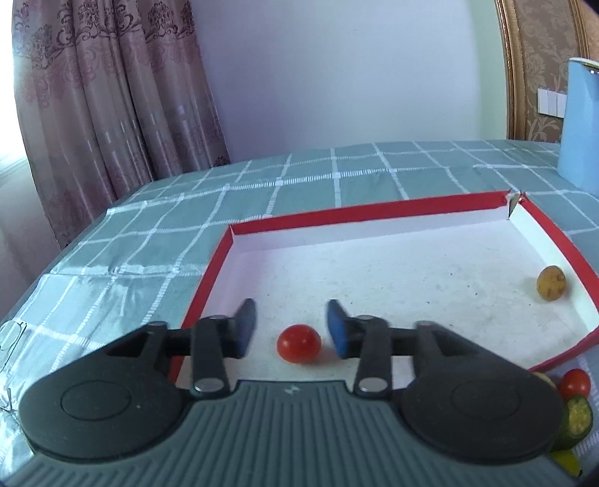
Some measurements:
The red tomato @ 298,344 is approximately 2.7 centimetres in width.
The camera is separated from the red tomato @ 298,344 by 15.5 centimetres.
